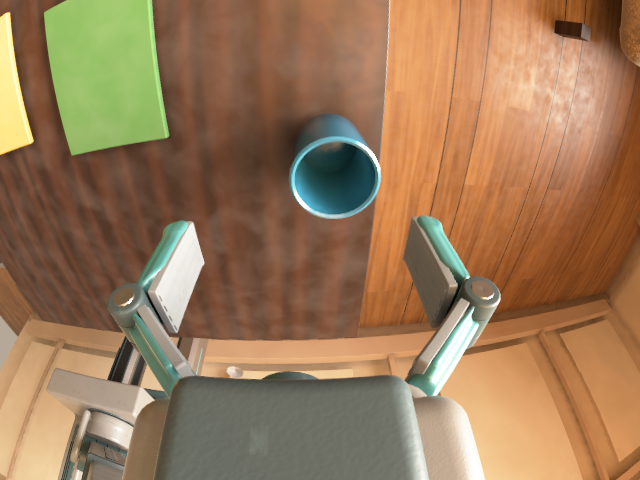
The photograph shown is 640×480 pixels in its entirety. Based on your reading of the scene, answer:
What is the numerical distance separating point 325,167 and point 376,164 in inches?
3.71

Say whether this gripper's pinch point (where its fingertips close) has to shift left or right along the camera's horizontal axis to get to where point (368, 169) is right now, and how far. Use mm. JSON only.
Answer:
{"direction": "right", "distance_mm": 49}

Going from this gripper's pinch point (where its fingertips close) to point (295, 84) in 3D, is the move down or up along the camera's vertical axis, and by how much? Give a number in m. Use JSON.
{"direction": "up", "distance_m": 0.144}

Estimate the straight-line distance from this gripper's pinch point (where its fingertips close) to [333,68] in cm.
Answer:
19.5

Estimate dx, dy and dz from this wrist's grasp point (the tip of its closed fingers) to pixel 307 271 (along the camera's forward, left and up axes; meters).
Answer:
(0.261, 0.008, -0.042)

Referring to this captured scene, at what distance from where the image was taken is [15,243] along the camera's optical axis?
342 mm

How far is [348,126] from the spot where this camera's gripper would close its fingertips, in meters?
0.146

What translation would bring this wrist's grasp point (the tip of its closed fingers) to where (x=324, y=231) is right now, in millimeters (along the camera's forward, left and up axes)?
(224, -13, 10)

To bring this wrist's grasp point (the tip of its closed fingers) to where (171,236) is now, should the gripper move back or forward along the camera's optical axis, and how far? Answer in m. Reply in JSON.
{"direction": "back", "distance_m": 0.020}

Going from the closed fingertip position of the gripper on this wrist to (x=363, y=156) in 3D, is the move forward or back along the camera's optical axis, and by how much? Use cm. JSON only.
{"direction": "forward", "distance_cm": 13.0}

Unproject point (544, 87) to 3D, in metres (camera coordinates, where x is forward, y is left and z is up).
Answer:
(0.915, -0.940, 0.639)

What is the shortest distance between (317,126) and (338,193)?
0.211ft

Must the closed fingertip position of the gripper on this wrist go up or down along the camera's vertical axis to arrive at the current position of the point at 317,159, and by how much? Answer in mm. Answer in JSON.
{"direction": "up", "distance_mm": 81}

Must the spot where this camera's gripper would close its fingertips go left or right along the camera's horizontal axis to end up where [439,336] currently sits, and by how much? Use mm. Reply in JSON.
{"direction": "right", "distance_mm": 42}

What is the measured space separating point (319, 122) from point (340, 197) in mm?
68

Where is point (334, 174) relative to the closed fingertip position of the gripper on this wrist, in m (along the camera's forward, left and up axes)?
(0.167, -0.023, 0.066)

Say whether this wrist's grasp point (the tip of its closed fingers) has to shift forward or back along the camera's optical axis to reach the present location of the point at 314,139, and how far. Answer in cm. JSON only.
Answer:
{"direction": "forward", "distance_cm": 7.6}

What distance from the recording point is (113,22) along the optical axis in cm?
19.0

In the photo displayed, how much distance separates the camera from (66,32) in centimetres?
18.2

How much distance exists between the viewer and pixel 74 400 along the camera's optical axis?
556 millimetres
